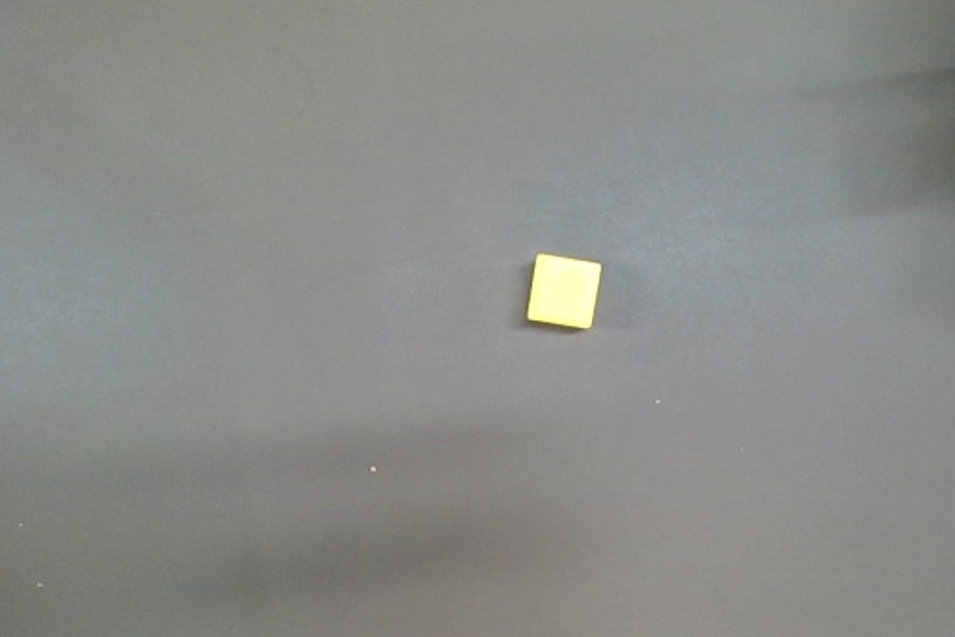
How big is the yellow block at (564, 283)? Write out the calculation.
True span ~ 5.0 cm
Edges: (558, 325), (569, 259)
Span in pixels = sqrt((569 - 558)**2 + (325 - 259)**2) = 67 px
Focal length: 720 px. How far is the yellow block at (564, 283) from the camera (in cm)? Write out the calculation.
Depth = focal length * true span / span in pixels = 720 * 5.0 / 67 = 53.7 cm
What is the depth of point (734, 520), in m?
0.618
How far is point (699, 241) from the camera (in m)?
0.585
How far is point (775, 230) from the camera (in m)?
0.584
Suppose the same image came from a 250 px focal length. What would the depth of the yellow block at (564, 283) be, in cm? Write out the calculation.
Depth = focal length * true span / span in pixels = 250 * 5.0 / 67 = 18.7 cm
